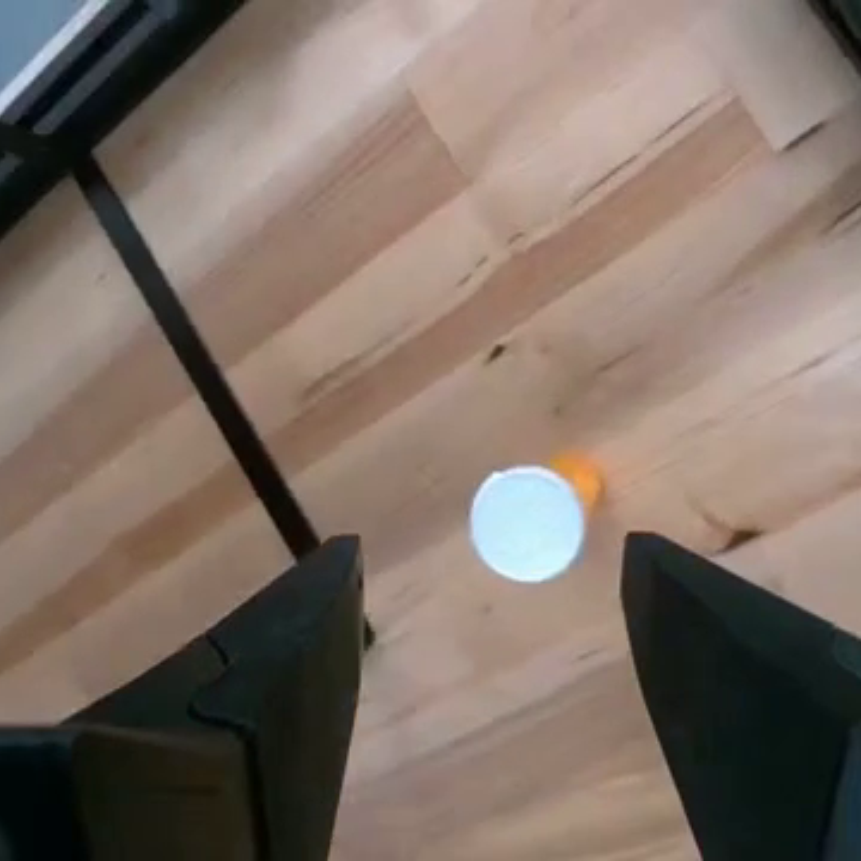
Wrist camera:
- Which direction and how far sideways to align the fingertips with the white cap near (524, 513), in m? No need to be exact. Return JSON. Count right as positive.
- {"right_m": 0.01}
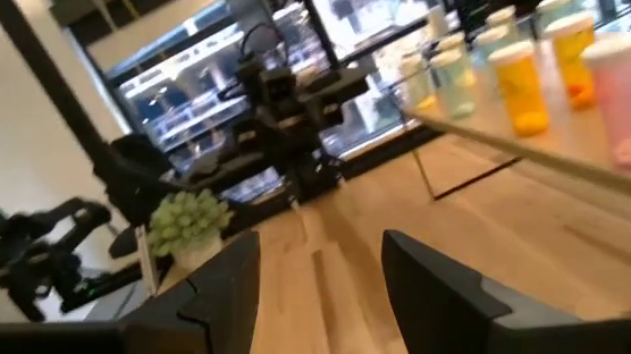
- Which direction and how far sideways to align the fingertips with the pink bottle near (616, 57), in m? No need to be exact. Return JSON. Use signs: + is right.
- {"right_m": 0.14}
